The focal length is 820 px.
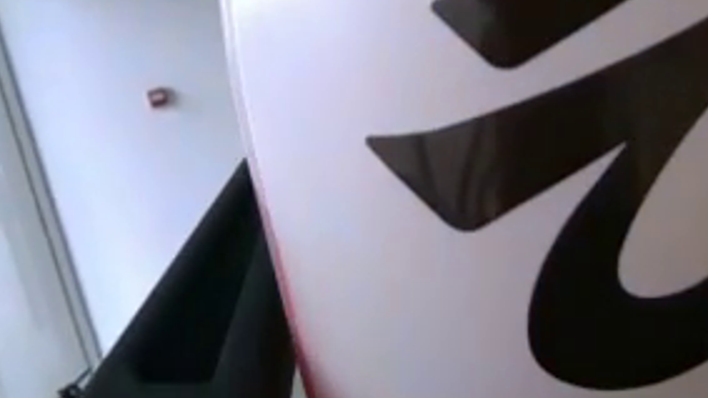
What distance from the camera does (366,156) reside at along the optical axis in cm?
7.0

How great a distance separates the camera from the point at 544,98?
0.064m

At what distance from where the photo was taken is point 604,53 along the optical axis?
0.062 meters

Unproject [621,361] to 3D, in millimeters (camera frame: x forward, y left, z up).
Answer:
(75, -25, -15)

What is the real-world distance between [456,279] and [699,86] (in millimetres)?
27

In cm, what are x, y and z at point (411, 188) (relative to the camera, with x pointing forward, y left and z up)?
(7.0, -0.5, 0.1)

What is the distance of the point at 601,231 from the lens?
69 millimetres

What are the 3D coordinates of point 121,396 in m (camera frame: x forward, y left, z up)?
(0.084, 0.022, -0.019)

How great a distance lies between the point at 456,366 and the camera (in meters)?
0.077

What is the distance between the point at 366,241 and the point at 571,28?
0.026 meters

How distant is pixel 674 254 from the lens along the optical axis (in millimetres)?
70

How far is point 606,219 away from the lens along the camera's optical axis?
68mm

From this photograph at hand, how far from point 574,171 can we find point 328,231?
2.3cm

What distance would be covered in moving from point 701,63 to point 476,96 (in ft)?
0.061

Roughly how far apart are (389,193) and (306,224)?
10mm

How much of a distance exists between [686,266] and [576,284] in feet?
0.034

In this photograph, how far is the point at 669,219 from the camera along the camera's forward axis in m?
0.068

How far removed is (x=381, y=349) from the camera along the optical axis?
8.0cm
